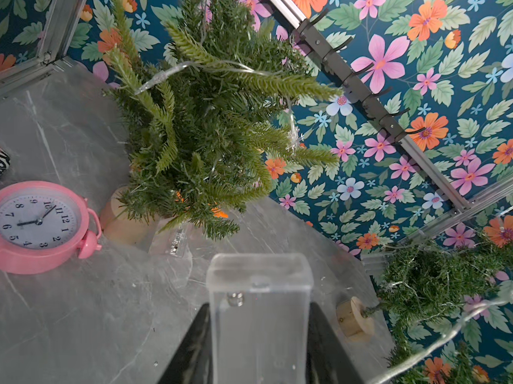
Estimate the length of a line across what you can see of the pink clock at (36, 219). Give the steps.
Physical span ≈ 11.0 cm
Edge pixels: (33, 181), (41, 272)
Span in the image = √((41 − 33)² + (272 − 181)²) = 91 px
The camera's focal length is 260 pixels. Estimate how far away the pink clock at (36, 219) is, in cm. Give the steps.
Distance = focal length × physical span ÷ span in the image = 260 × 11.0 ÷ 91 = 31.4 cm
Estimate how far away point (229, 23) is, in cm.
27.7
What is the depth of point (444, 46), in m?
0.605
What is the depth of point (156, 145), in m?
0.262
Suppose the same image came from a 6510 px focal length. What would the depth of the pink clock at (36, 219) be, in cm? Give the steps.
Distance = focal length × physical span ÷ span in the image = 6510 × 11.0 ÷ 91 = 786.9 cm
